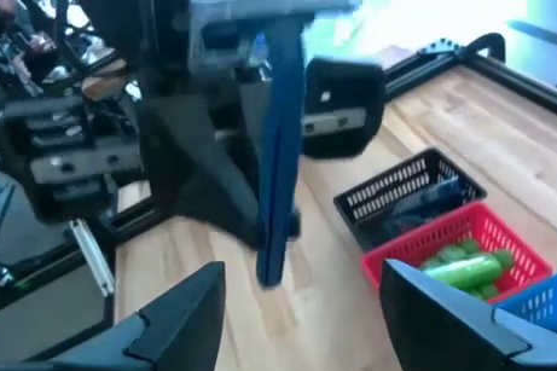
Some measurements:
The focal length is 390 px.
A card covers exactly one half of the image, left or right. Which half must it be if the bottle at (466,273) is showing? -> left
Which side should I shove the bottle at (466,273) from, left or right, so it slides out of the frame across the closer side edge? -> left
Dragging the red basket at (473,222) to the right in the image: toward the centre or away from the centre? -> away from the centre
